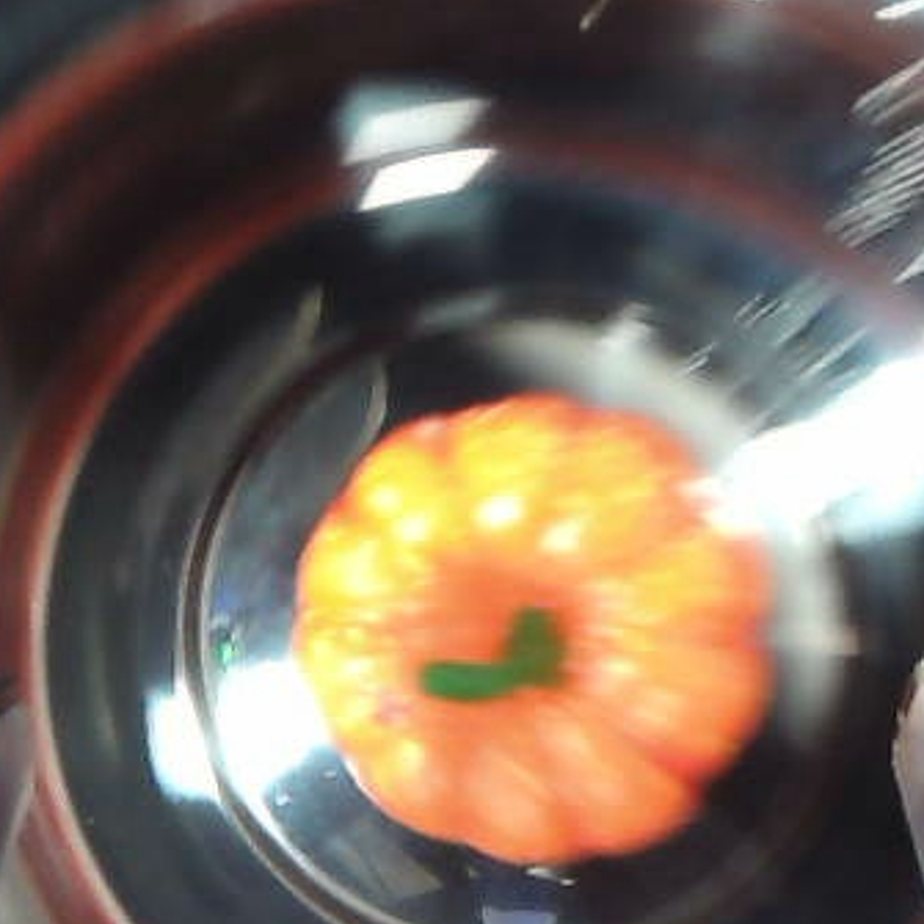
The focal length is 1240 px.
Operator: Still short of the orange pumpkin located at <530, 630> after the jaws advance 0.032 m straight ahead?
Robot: yep
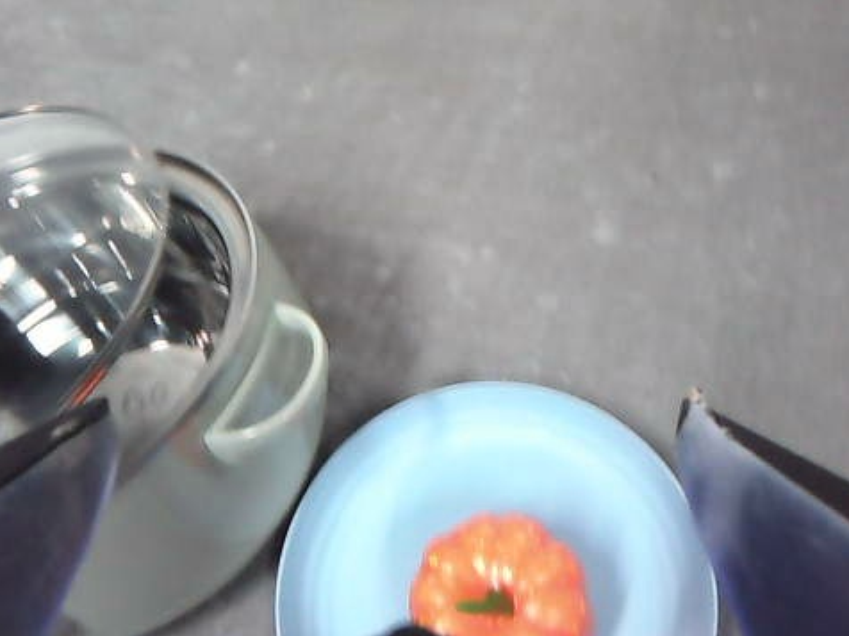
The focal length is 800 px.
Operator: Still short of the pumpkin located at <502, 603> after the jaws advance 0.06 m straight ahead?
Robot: yep
